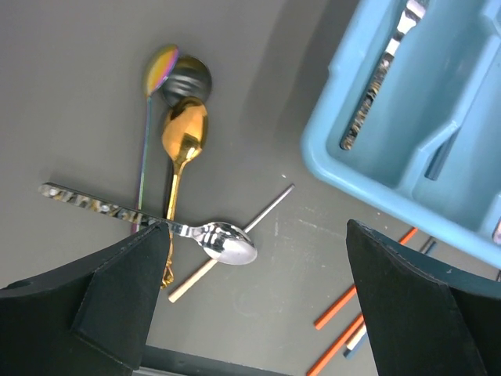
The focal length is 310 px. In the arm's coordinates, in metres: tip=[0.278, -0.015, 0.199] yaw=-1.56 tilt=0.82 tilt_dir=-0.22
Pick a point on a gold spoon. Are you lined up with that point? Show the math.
Gold spoon: at (186, 121)
Where the gripper would land, going straight down: (218, 192)
Gap right in the image: about -0.032 m
Gap up in the image: about 0.073 m
Image right, in the arm's axes = (cos(yaw), sin(yaw)) = (cos(-1.56), sin(-1.56)) = (0.011, -1.000)
Image up, in the arm's axes = (-sin(yaw), cos(yaw)) = (1.000, 0.011)
Move = gap right * image right + gap up * image up = -0.032 * (0.011, -1.000) + 0.073 * (1.000, 0.011) = (0.073, 0.033) m
New position = tip + move = (0.278, -0.015) + (0.073, 0.033) = (0.351, 0.018) m
Distance to move = sqrt(0.073^2 + 0.033^2) = 0.080 m
Lined up (within 0.02 m)? 0.080 >= 0.02, so no
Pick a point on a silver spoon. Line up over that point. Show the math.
Silver spoon: at (225, 242)
Where the gripper would land, going straight down: (218, 192)
Gap right in the image: about 0.002 m
Gap up in the image: about -0.048 m
Image right, in the arm's axes = (cos(yaw), sin(yaw)) = (cos(-1.56), sin(-1.56)) = (0.011, -1.000)
Image up, in the arm's axes = (-sin(yaw), cos(yaw)) = (1.000, 0.011)
Move = gap right * image right + gap up * image up = 0.002 * (0.011, -1.000) + (-0.048) * (1.000, 0.011) = (-0.048, -0.003) m
New position = tip + move = (0.278, -0.015) + (-0.048, -0.003) = (0.230, -0.018) m
Distance to move = sqrt((-0.048)^2 + (-0.003)^2) = 0.048 m
Lined up to begin with (within 0.02 m)? 0.048 >= 0.02, so no
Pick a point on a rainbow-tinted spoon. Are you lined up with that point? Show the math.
Rainbow-tinted spoon: at (162, 62)
Where the gripper would land, going straight down: (218, 192)
Gap right in the image: about -0.053 m
Gap up in the image: about 0.125 m
Image right, in the arm's axes = (cos(yaw), sin(yaw)) = (cos(-1.56), sin(-1.56)) = (0.011, -1.000)
Image up, in the arm's axes = (-sin(yaw), cos(yaw)) = (1.000, 0.011)
Move = gap right * image right + gap up * image up = -0.053 * (0.011, -1.000) + 0.125 * (1.000, 0.011) = (0.124, 0.054) m
New position = tip + move = (0.278, -0.015) + (0.124, 0.054) = (0.402, 0.039) m
Distance to move = sqrt(0.124^2 + 0.054^2) = 0.135 m
Lined up (within 0.02 m)? 0.135 >= 0.02, so no
